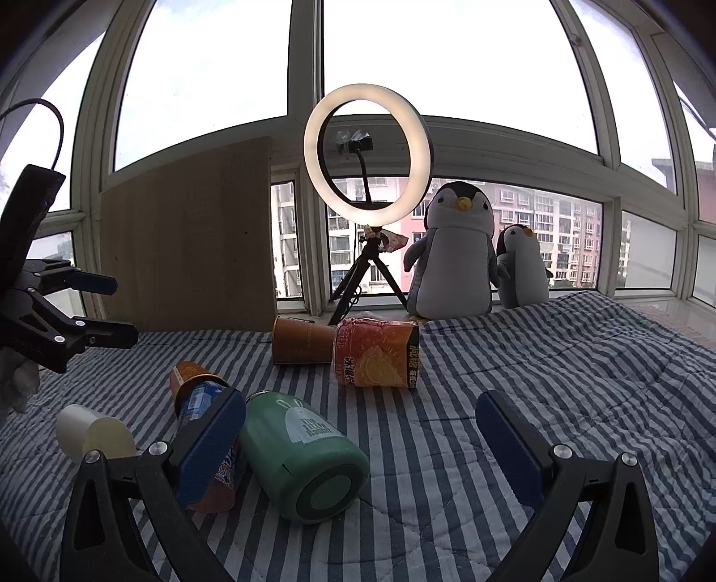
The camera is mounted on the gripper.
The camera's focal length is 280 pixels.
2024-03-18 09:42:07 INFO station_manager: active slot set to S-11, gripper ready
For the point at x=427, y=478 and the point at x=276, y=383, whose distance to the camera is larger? point at x=276, y=383
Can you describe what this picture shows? A robot gripper faces several containers lying on a striped quilted cloth, with a lit ring light on a tripod and two plush penguins in front of large windows.
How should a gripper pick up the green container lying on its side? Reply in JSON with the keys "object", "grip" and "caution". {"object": "green container", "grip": "close the fingers evenly around the sides of its rounded body", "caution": "lift slowly, as it could roll on the soft surface"}
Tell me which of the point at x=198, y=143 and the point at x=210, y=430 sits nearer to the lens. point at x=210, y=430
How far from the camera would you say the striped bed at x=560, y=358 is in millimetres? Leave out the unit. 338
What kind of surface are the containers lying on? A striped quilted cloth
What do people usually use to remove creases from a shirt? A clothes iron
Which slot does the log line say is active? The active slot is S-11.
